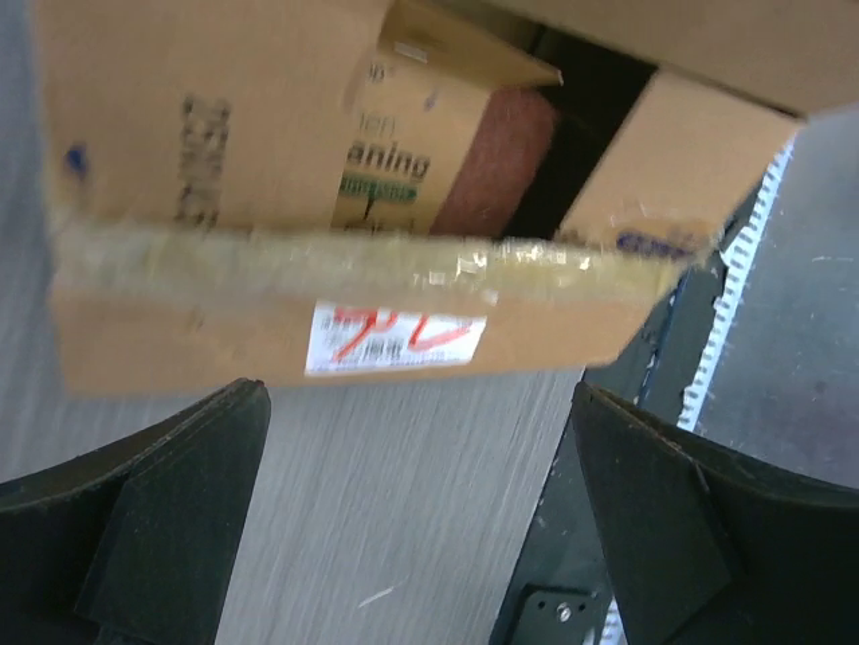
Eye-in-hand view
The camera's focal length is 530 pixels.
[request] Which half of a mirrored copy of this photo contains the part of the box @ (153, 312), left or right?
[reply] right
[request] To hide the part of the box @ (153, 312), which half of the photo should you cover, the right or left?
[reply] left
